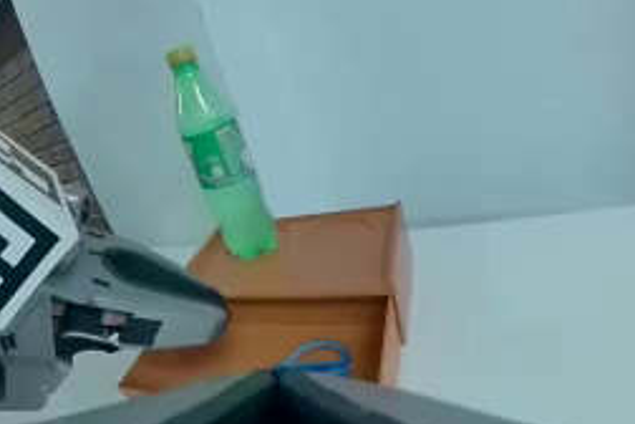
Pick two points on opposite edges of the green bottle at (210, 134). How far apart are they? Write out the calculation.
Real size ≈ 23.6 cm
Opposite edges: (176, 47), (259, 254)
Size in the image = sqrt((259 - 176)^2 + (254 - 47)^2) = 223 px
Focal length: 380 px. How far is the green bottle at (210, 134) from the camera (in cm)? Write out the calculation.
Depth = focal length * real size / size in the image = 380 * 23.6 / 223 = 40.2 cm
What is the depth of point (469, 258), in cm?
40.5
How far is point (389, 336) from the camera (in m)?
0.282
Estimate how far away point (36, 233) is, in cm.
15.3
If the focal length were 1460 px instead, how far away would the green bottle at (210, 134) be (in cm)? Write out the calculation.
Depth = focal length * real size / size in the image = 1460 * 23.6 / 223 = 154.5 cm
